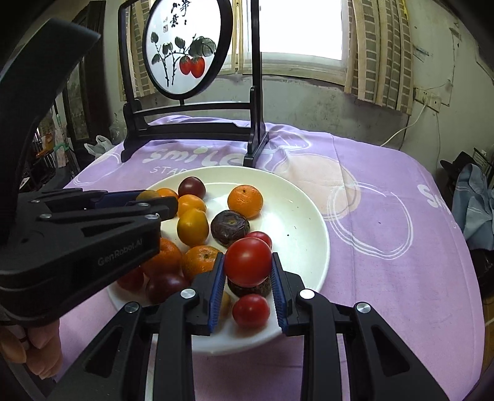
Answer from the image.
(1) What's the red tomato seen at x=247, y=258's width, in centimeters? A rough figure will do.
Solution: 3 centimetres.
